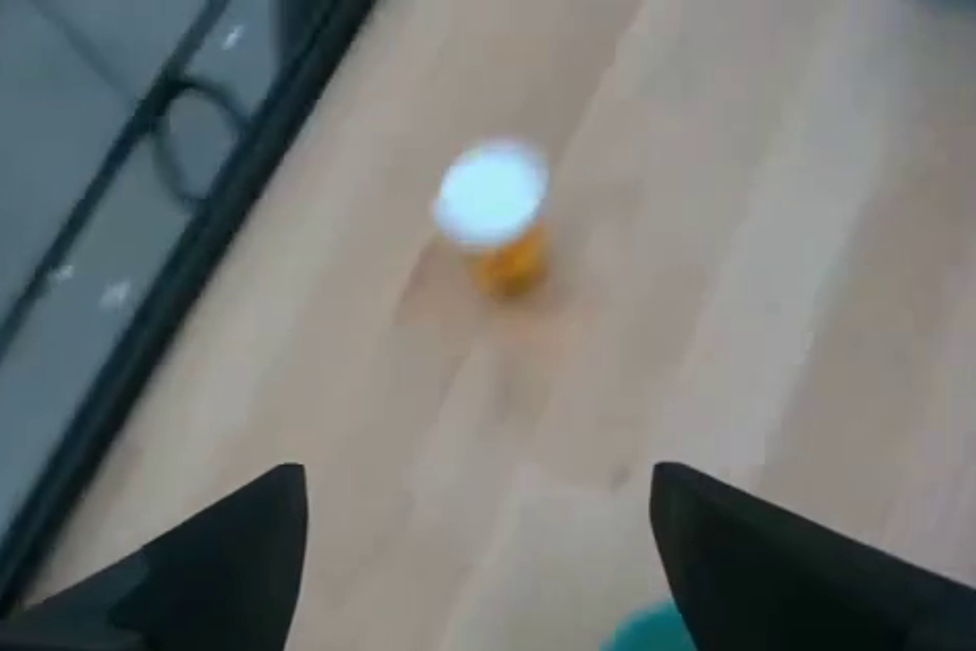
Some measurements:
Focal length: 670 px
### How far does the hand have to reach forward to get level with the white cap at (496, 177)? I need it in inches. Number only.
7.7

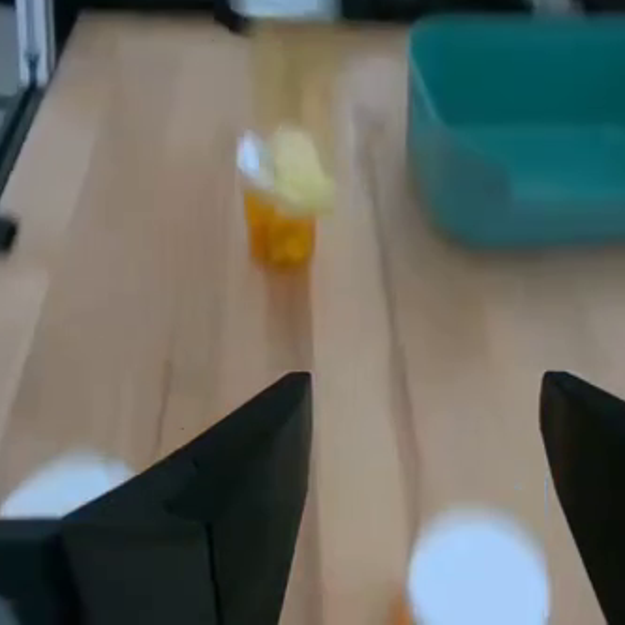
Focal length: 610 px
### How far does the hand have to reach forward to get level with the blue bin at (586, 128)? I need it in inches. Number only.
14.7

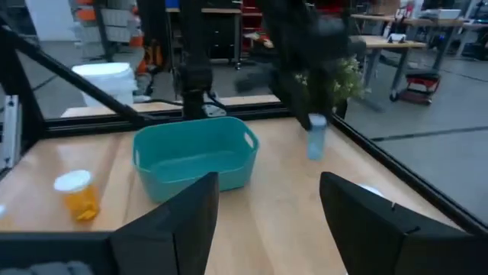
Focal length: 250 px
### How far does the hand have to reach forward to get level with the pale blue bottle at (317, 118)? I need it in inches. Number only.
9.0

